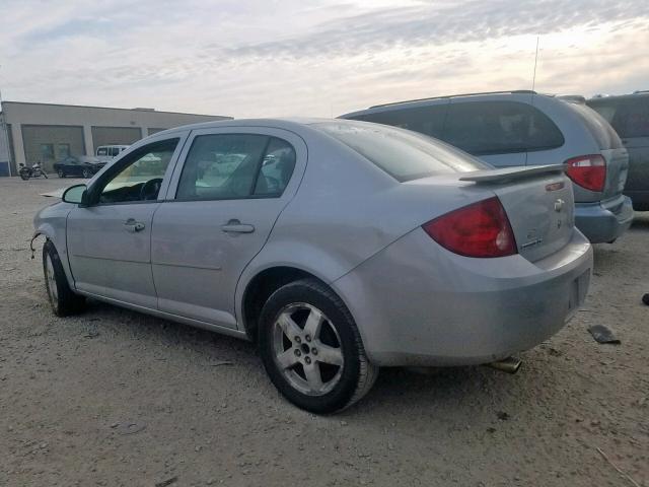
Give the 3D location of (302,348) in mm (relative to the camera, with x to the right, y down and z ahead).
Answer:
(-115, 556, 2807)

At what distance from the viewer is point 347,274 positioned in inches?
100

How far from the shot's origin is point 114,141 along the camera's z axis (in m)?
48.4

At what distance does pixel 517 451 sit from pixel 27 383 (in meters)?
2.87

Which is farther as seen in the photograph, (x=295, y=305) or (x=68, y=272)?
(x=68, y=272)

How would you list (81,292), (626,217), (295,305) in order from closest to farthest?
(295,305)
(81,292)
(626,217)

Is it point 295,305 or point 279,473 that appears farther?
point 295,305

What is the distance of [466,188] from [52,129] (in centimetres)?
4894

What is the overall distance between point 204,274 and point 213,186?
552mm

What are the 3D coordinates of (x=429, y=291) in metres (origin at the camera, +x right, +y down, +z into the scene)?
(0.47, 0.22, 2.37)

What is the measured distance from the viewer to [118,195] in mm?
4078

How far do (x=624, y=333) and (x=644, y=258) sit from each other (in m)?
2.72

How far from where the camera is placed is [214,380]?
129 inches

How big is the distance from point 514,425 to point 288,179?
1.72m

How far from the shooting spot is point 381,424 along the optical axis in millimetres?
2705

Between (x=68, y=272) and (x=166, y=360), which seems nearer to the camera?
(x=166, y=360)

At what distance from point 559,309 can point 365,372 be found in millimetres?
985

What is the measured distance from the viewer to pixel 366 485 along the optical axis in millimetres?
2240

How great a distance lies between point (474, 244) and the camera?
2.36 m

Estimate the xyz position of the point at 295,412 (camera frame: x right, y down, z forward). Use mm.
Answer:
(-156, 911, 2861)

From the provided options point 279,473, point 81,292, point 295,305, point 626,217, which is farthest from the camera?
point 626,217

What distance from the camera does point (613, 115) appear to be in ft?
25.1

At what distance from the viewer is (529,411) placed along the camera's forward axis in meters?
2.76
